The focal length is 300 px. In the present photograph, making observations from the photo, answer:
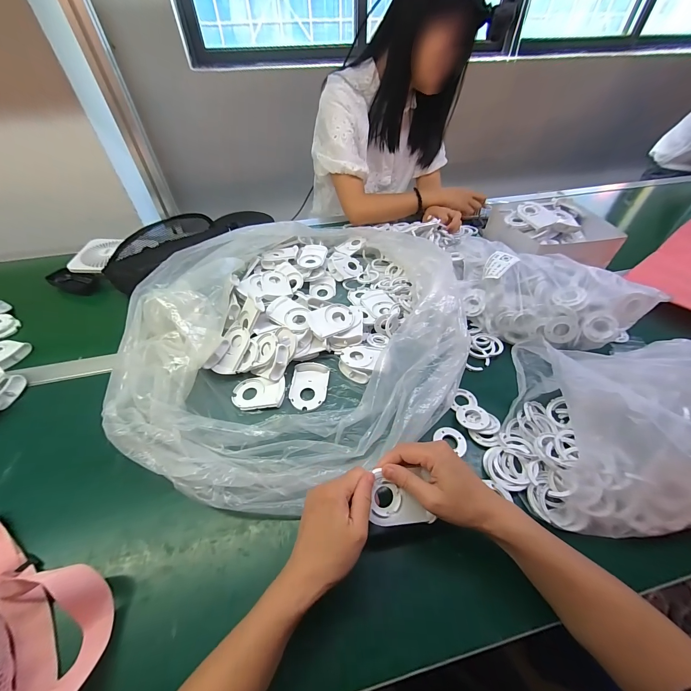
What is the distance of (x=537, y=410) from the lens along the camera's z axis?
43.4 cm

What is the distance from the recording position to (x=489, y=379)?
1.771 feet

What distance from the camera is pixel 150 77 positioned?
3.776ft

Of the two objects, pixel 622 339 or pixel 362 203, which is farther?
pixel 362 203

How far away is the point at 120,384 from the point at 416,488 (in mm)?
430

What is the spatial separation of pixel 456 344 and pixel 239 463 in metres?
0.35

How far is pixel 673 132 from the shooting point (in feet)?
4.18

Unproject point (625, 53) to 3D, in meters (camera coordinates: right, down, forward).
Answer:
(1.363, -1.419, 1.450)

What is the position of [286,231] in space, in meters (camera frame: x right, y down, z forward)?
(-0.136, -0.263, 0.689)

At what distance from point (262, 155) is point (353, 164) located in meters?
0.81

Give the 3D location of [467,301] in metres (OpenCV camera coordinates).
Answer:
(0.234, -0.084, 0.569)

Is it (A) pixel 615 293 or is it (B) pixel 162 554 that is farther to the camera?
(A) pixel 615 293

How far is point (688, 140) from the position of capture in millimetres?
1196

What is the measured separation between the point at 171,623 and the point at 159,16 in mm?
1675

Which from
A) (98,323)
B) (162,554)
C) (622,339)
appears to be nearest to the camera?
(162,554)

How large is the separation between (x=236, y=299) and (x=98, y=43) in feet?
1.72

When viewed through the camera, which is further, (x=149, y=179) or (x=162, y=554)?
(x=149, y=179)

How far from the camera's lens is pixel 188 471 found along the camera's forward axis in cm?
36.3

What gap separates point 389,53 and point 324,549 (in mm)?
960

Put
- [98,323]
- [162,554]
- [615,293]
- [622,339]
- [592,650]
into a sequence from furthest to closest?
[98,323] > [622,339] > [615,293] > [162,554] > [592,650]

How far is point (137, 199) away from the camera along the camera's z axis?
3.434ft

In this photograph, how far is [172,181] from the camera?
4.558ft

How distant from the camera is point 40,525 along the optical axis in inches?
13.91
